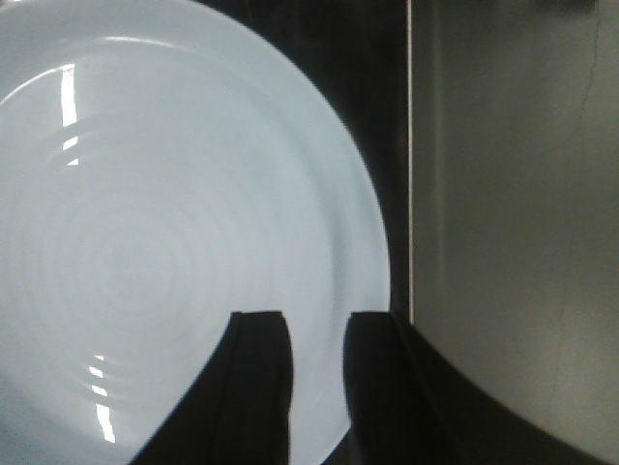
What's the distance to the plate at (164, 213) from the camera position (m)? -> 0.178
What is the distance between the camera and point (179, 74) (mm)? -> 169
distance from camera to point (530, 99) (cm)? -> 87.0
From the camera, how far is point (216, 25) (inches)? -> 6.1
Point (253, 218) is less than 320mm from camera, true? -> Yes.
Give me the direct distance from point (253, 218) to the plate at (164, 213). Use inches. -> 1.3
